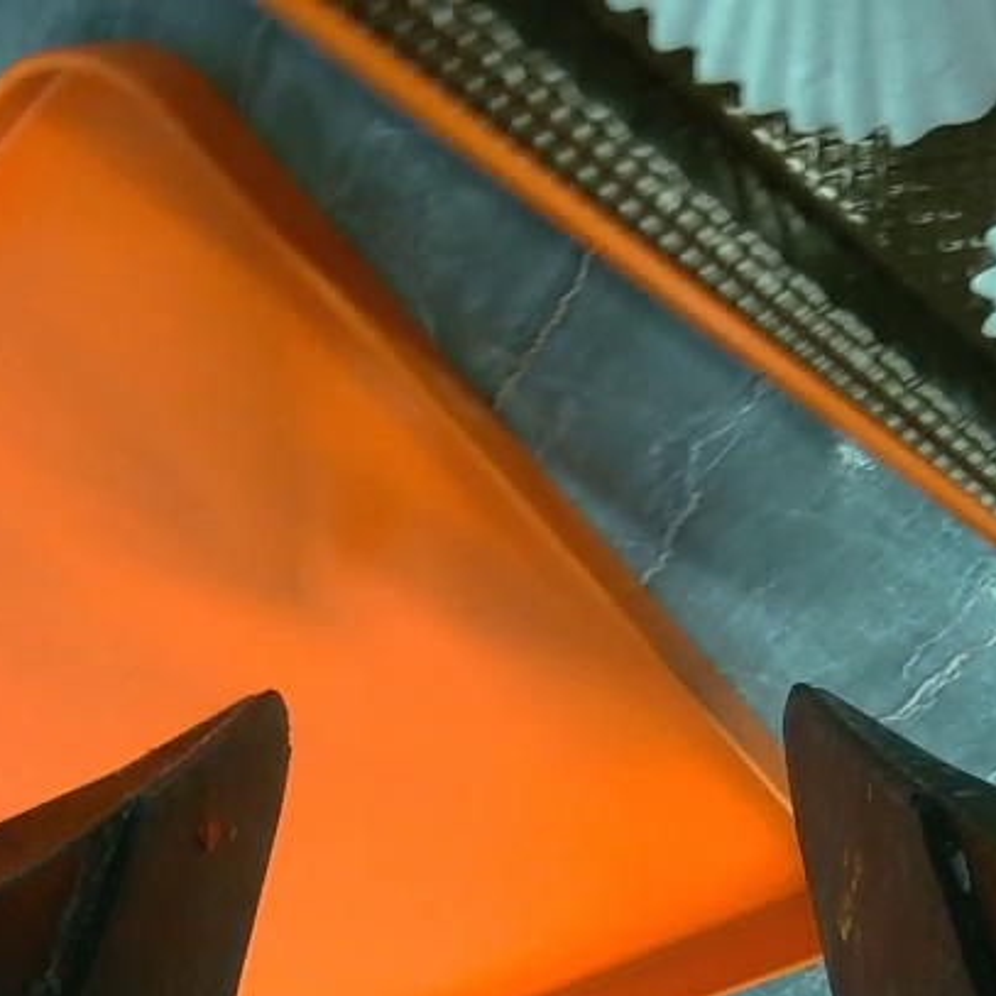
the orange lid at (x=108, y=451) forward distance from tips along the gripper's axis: 38 mm
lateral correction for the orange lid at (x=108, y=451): left
